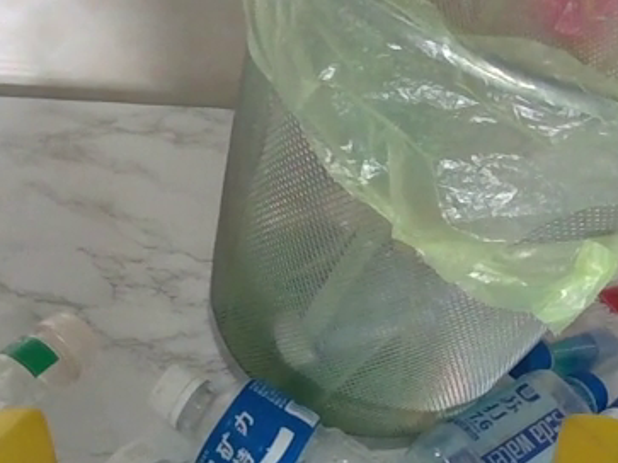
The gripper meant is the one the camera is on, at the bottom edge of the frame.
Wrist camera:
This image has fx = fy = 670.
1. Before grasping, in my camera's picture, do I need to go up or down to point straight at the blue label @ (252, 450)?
down
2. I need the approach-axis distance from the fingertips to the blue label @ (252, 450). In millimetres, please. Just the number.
176
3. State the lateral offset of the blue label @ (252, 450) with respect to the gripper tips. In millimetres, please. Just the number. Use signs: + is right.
-27
